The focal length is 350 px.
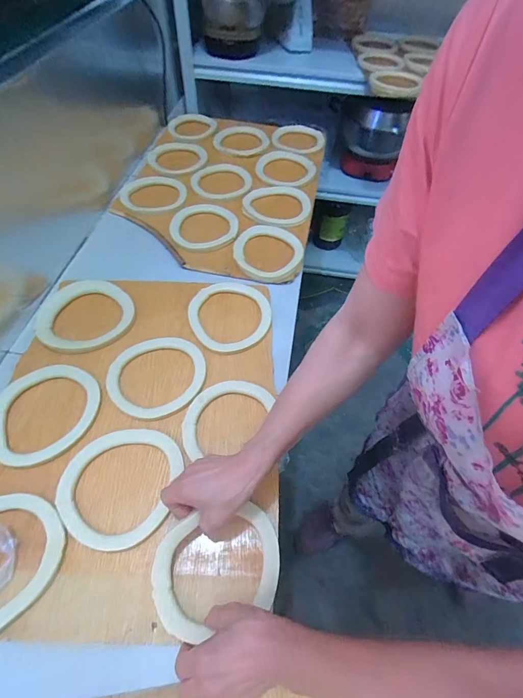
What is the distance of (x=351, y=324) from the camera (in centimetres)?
37.0

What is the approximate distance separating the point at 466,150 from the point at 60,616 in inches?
23.95

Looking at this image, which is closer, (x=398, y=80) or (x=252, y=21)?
(x=398, y=80)

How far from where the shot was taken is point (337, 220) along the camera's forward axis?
5.985 ft

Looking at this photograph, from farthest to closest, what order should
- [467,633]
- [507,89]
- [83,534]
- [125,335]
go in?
[467,633], [125,335], [83,534], [507,89]

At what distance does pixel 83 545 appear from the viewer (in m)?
0.455

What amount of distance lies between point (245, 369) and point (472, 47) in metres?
0.507

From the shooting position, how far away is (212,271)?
0.768 metres

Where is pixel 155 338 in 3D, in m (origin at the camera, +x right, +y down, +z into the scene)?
(-0.199, -0.020, 0.647)

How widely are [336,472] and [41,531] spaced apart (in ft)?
3.168

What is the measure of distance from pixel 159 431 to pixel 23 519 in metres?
0.208

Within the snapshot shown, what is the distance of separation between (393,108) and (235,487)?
1534 mm

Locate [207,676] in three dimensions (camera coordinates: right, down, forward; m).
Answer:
(-0.051, 0.312, 0.330)

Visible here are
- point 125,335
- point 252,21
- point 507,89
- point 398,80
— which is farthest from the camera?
point 252,21

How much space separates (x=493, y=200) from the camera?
0.201 metres

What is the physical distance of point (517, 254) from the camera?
19.6cm

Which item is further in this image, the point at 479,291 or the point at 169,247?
the point at 169,247

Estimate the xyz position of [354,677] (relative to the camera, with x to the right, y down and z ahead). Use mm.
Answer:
(71, 252, 266)

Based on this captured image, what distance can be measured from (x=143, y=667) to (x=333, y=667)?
10.37 inches

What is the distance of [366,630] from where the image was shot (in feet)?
3.416

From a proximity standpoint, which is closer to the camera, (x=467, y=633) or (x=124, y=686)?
(x=124, y=686)

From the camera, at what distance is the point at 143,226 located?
858 mm

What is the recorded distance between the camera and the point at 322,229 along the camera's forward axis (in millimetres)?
1838
